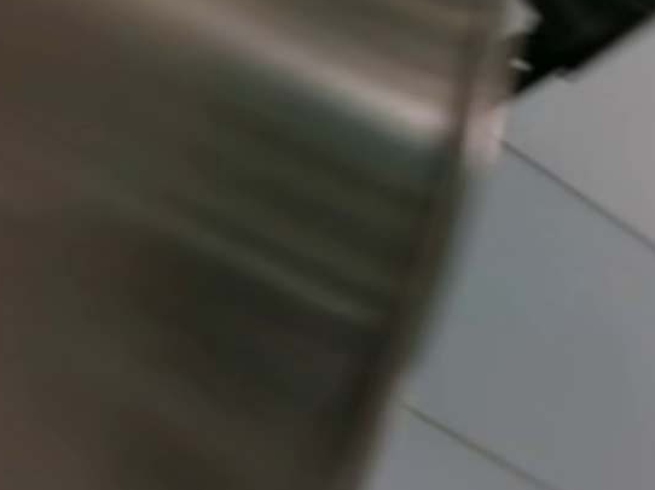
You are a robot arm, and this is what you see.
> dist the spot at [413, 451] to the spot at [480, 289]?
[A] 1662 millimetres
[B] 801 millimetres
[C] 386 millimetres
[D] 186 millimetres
D
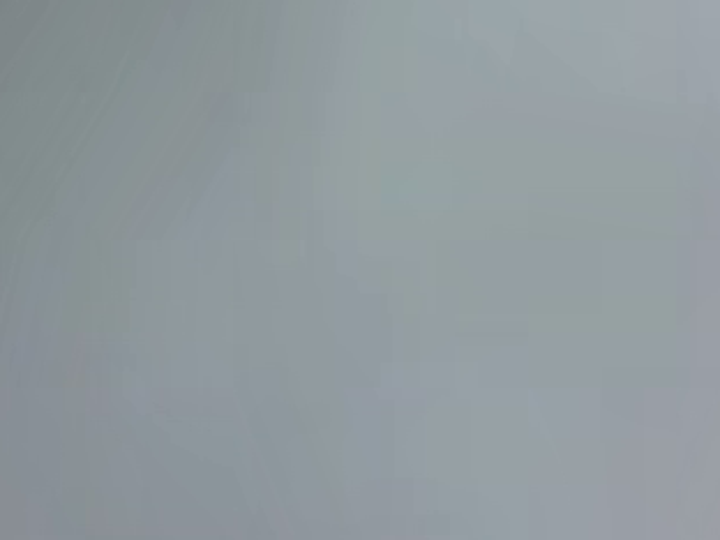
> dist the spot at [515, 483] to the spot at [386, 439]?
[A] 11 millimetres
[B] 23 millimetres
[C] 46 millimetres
C
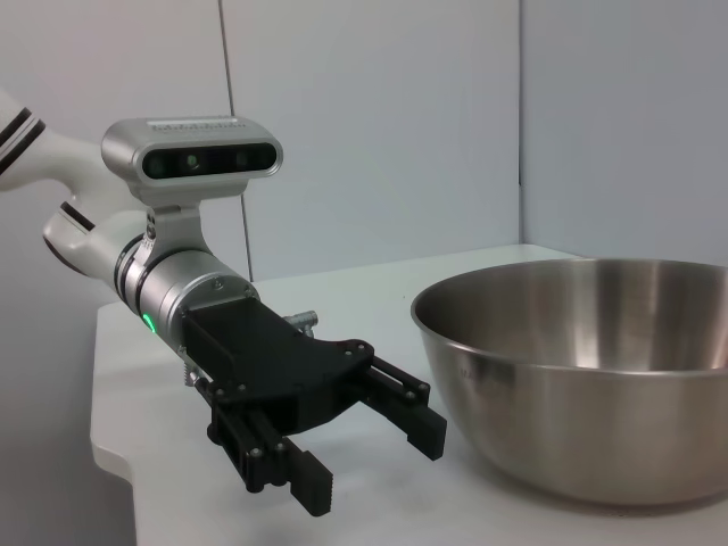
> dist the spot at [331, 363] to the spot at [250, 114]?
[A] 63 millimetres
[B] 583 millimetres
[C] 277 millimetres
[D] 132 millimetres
B
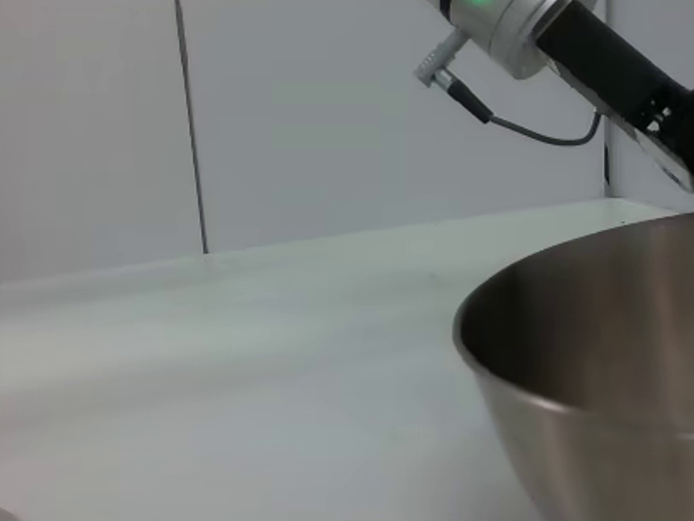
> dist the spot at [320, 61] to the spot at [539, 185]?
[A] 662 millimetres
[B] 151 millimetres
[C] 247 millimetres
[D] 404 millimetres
C
